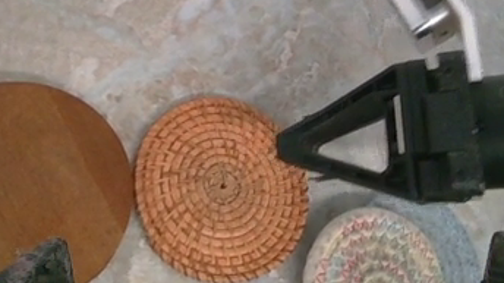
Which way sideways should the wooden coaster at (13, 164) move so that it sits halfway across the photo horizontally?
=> right
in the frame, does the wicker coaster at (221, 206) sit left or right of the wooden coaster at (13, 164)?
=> right
